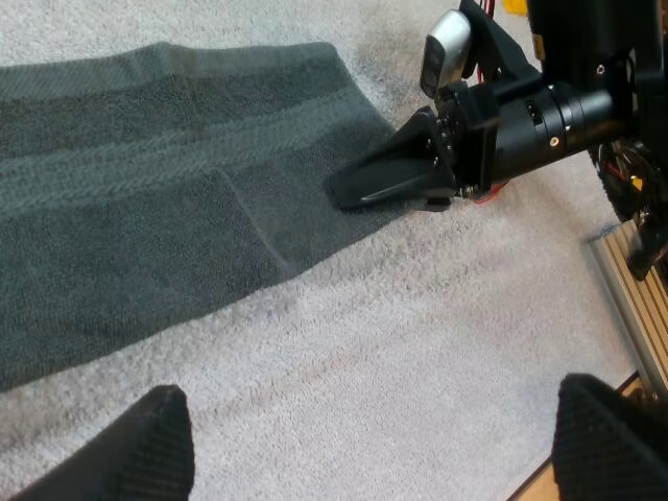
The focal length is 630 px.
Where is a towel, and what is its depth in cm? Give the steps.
Position in the image: (158, 240)
Opposite edges: (122, 54), (214, 310)
Span in the image = √((214 − 122)² + (310 − 54)²) = 272 px
Real span ≈ 14.4 cm
Distance from the camera = focal length × real span / span in the image = 630 × 14.4 / 272 = 33.4 cm
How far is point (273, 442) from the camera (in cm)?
32.3
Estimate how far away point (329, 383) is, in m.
0.355
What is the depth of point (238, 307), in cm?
33.4
